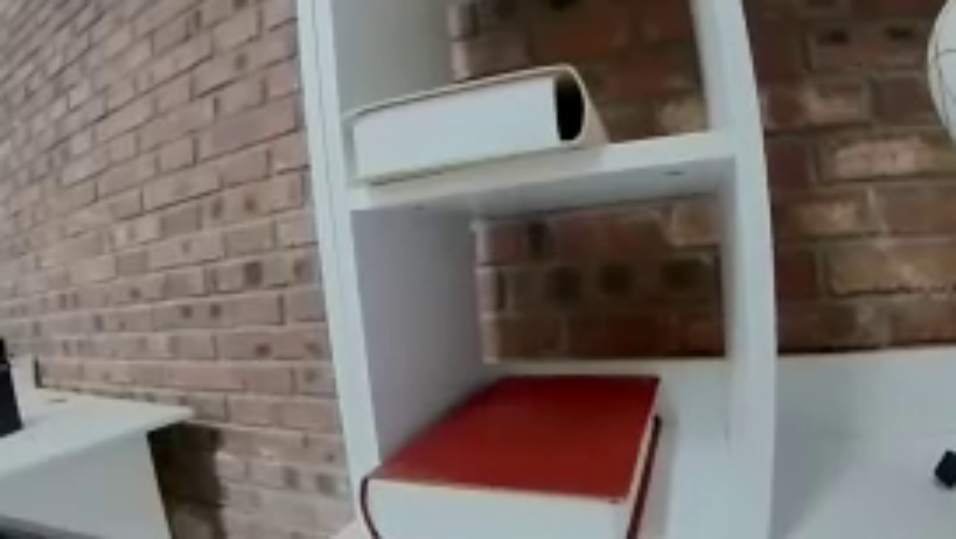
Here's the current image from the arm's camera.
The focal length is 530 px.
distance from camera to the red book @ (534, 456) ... 0.340 m.
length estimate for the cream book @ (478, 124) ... 0.157 m.
